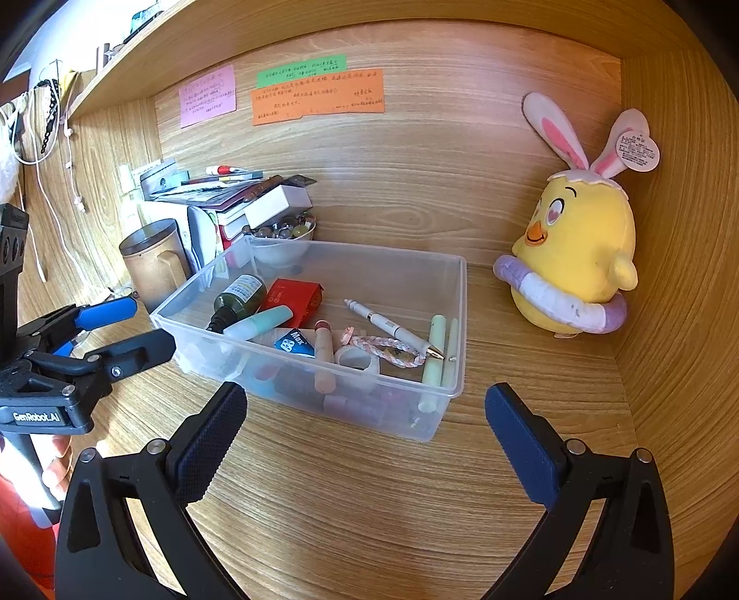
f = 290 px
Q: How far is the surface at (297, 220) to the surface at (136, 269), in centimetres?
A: Around 23.7 centimetres.
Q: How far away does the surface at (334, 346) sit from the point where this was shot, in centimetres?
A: 24.7 centimetres.
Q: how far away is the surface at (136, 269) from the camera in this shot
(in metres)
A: I'd estimate 0.274 metres.
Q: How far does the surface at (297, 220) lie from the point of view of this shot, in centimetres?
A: About 39.0 centimetres.
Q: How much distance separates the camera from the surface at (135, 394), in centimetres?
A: About 22.4 centimetres from the camera.
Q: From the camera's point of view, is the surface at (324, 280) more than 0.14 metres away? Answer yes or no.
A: yes
